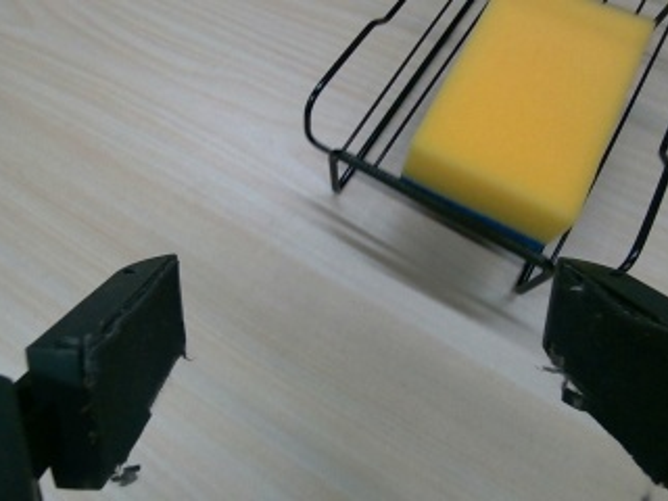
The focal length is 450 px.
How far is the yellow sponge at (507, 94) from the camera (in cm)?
17.9
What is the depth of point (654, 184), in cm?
24.7
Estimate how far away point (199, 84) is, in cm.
27.9
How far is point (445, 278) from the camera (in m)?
0.231
